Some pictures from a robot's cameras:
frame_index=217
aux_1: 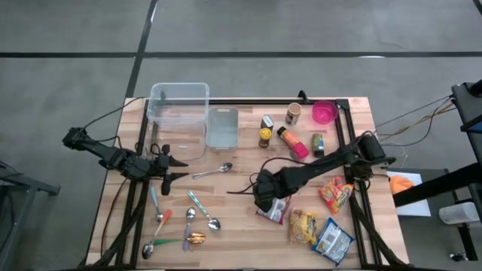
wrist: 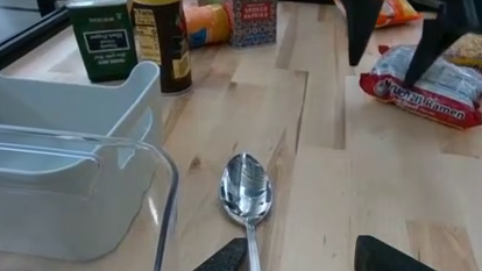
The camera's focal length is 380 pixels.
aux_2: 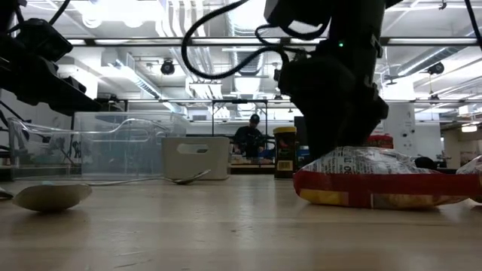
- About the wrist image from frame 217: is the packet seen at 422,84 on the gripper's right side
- Yes.
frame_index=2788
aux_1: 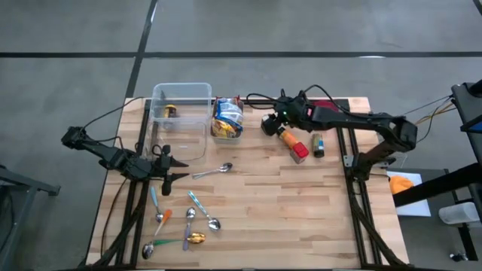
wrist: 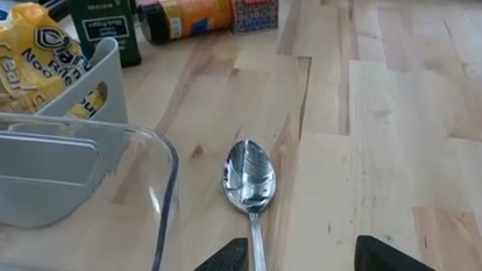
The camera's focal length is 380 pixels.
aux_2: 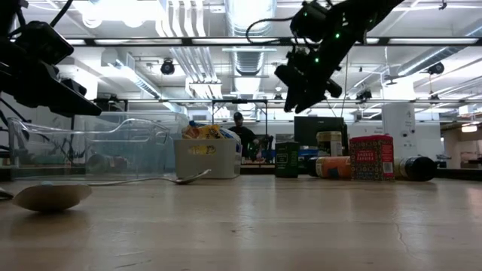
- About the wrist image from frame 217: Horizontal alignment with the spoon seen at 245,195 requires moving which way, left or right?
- Left.
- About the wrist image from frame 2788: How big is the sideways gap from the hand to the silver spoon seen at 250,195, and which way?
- 2.3cm left.
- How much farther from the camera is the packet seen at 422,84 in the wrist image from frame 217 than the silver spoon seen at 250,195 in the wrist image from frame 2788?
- 10.9cm.
